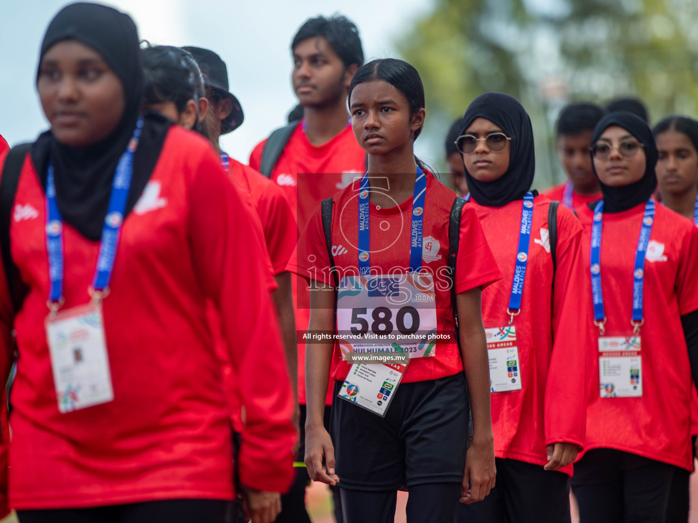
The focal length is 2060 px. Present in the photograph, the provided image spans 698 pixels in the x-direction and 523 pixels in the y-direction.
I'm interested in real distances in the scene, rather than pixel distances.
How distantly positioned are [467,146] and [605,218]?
132cm

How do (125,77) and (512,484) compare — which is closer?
(125,77)

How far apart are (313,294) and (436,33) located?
186ft

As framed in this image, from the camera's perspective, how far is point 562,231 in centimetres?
914

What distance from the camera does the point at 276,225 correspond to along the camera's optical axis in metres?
8.51

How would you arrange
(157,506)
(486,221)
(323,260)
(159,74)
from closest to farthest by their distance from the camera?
(157,506), (159,74), (323,260), (486,221)

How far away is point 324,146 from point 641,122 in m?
1.69

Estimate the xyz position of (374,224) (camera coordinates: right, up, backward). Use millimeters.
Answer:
(97, 141, -7914)

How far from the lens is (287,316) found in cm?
818

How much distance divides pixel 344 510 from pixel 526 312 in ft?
5.25

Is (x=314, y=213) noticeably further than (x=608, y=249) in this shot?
No

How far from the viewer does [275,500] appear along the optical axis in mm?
5755

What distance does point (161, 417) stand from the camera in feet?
17.4

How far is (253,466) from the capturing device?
17.7ft

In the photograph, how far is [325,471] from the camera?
772cm

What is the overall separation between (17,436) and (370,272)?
268 cm

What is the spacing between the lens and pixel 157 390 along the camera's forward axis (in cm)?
531

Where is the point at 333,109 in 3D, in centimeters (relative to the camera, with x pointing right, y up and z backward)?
(-8, 83, -1123)

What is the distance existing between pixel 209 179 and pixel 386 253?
2.37 m

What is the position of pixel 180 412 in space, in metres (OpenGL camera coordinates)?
(-0.44, -0.39, -5.34)

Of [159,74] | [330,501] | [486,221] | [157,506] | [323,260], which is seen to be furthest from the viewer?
[330,501]

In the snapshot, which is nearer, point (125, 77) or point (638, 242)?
point (125, 77)

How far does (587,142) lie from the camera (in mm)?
12882
